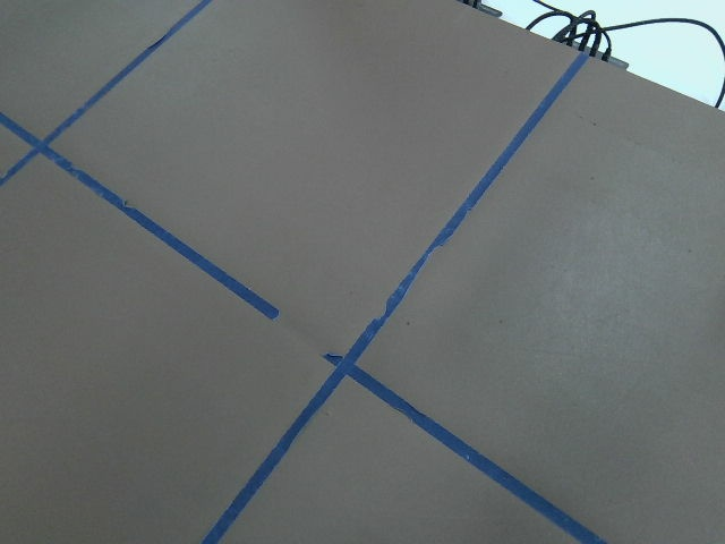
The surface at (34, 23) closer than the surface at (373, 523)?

No

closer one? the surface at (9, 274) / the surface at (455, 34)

The surface at (9, 274)

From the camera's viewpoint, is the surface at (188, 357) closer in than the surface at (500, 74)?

Yes

